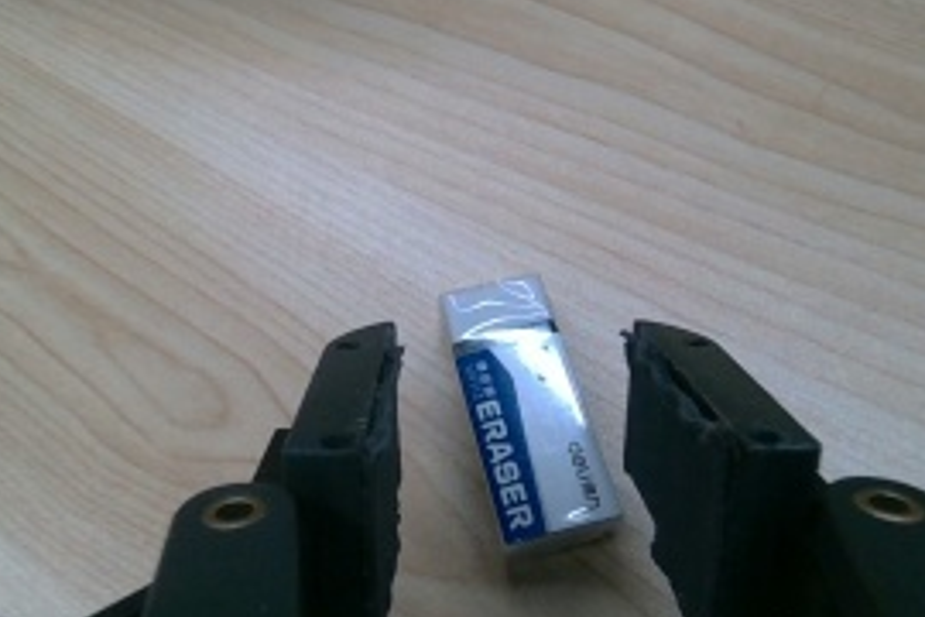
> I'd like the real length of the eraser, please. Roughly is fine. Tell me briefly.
Roughly 4 cm at its longest.
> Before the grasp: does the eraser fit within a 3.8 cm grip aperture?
yep
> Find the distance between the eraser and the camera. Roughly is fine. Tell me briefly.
Close to 11 cm.
